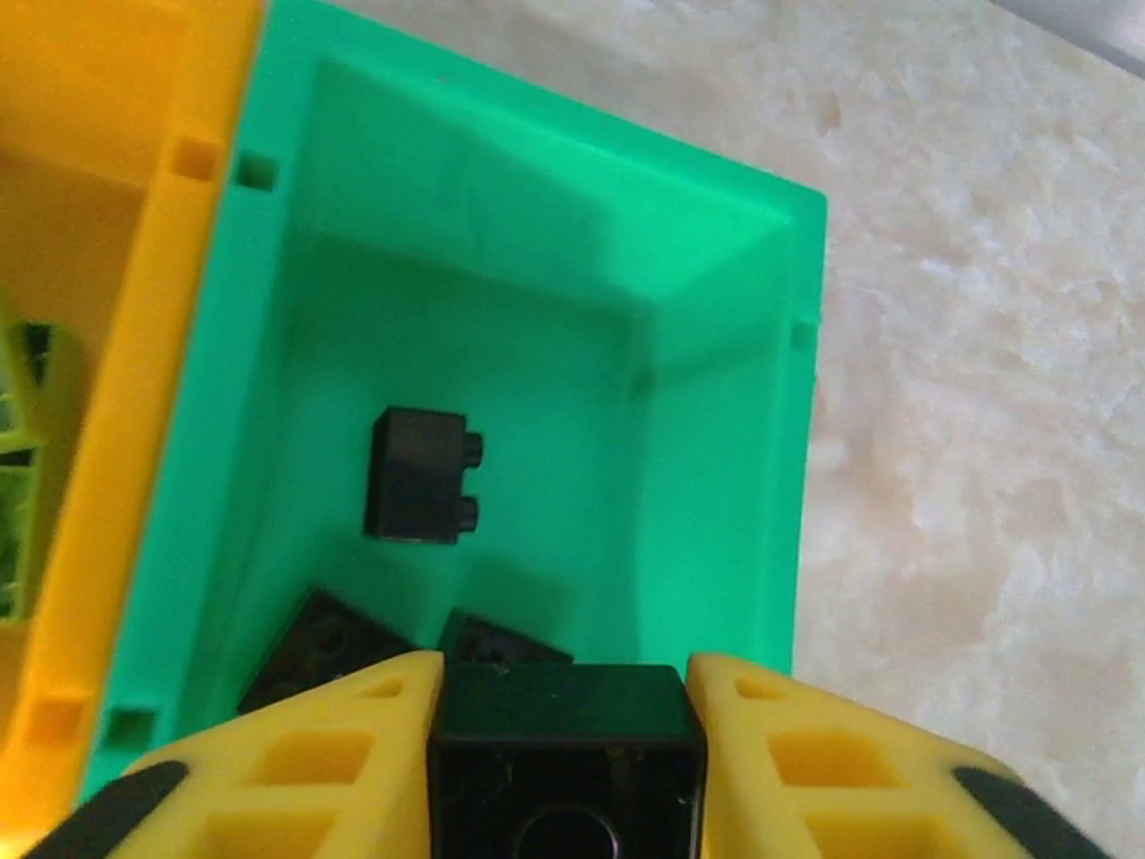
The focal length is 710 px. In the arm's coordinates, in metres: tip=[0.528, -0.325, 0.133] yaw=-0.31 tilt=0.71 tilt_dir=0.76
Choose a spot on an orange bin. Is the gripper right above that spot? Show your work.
Orange bin: pixel (120, 90)
Spot straight below the gripper: (566, 692)
Offset right in the picture ~ -0.072 m
Offset up in the picture ~ 0.107 m
Picture right, in the arm's axes = (cos(yaw), sin(yaw)) = (cos(-0.31), sin(-0.31)) = (0.952, -0.305)
Picture up, in the arm's axes = (-sin(yaw), cos(yaw)) = (0.305, 0.952)
Move = offset right * picture right + offset up * picture up = -0.072 * (0.952, -0.305) + 0.107 * (0.305, 0.952) = (-0.036, 0.124) m
Goal = tip + move = (0.528, -0.325) + (-0.036, 0.124) = (0.492, -0.201) m
Distance to move = sqrt((-0.036)**2 + 0.124**2) = 0.129 m
Lined up (within 0.02 m)? 0.129 >= 0.02, so no
